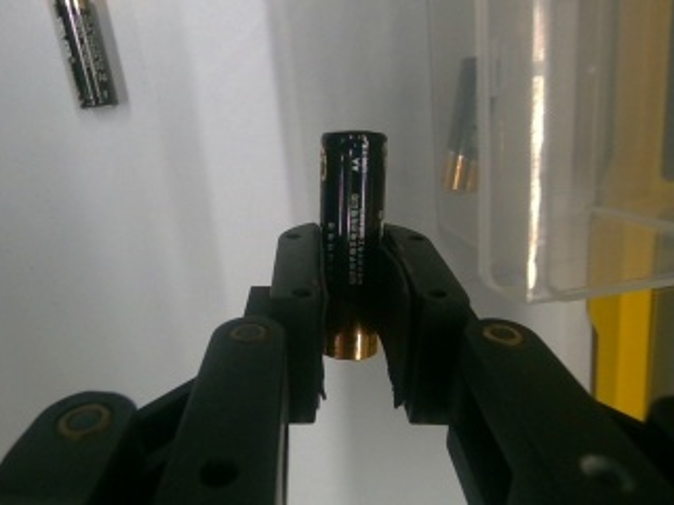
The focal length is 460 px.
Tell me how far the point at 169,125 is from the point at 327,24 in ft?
0.25

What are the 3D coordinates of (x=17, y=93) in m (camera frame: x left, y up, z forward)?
(0.124, 0.062, 0.170)

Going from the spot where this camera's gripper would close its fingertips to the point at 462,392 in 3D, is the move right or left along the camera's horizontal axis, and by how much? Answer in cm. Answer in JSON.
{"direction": "right", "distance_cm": 1.8}

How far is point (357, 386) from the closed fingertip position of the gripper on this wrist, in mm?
137

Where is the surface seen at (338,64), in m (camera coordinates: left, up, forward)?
(0.000, 0.079, 0.192)

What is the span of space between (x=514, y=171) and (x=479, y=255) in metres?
0.04

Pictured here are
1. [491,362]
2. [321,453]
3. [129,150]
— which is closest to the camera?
[491,362]

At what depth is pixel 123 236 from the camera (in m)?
0.19

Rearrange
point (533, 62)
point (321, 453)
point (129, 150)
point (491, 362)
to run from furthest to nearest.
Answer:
point (321, 453)
point (533, 62)
point (129, 150)
point (491, 362)

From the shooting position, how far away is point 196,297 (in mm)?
206

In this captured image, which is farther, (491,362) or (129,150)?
(129,150)

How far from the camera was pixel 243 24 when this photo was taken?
18.1 centimetres

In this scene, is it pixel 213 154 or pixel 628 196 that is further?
pixel 628 196

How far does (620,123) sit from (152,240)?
21.5 centimetres

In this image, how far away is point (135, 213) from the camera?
0.19 meters

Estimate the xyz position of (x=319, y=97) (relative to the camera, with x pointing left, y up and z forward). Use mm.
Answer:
(8, 66, 194)

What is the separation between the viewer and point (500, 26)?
0.655 feet

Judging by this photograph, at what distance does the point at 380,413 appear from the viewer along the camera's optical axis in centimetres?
24.1

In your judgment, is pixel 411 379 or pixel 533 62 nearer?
pixel 411 379

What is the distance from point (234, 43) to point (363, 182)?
4.82 inches

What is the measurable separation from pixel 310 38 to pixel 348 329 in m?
0.14

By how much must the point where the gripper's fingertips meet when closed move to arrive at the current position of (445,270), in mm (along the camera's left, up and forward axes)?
(-18, 3, -23)

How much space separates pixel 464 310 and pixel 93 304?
0.579 ft

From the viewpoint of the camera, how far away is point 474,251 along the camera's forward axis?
0.743ft

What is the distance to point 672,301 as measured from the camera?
0.684ft

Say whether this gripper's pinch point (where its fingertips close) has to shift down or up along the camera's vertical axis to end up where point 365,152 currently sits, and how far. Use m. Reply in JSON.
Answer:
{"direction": "up", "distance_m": 0.026}

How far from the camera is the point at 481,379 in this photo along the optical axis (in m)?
0.07
